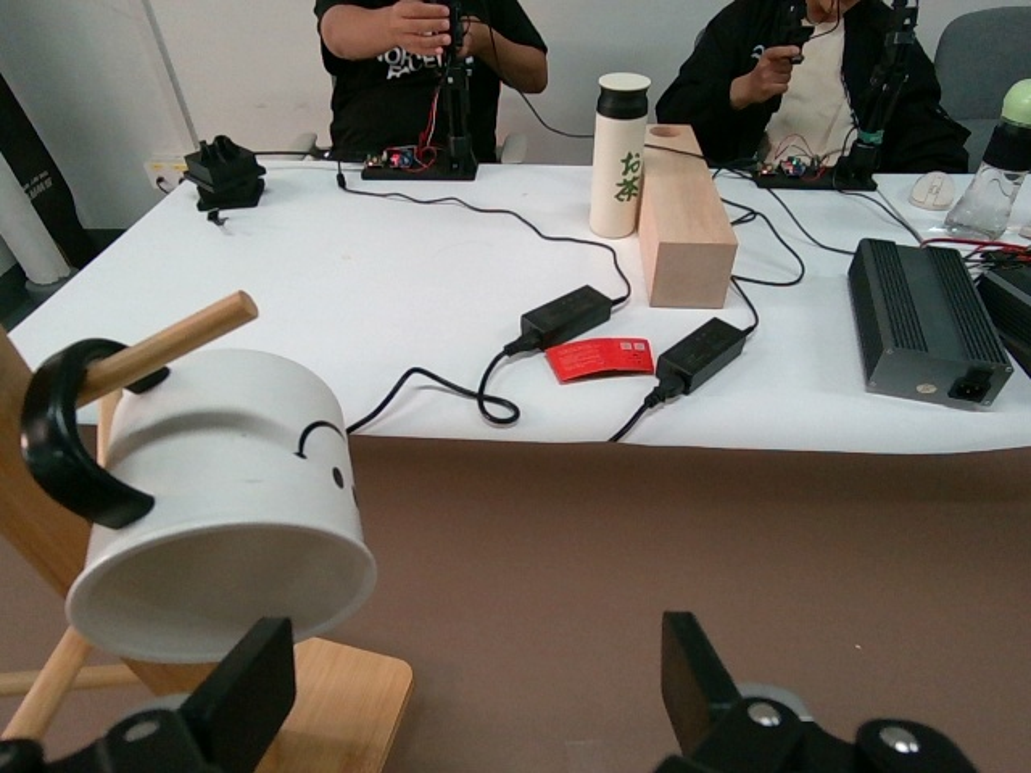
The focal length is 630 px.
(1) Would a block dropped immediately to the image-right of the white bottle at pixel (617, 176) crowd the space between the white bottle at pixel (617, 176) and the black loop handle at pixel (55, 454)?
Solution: no
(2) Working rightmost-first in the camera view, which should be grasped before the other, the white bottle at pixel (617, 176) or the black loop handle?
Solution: the white bottle
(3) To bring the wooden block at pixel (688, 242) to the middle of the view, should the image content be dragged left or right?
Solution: left
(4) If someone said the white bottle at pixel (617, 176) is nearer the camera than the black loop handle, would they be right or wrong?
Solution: wrong
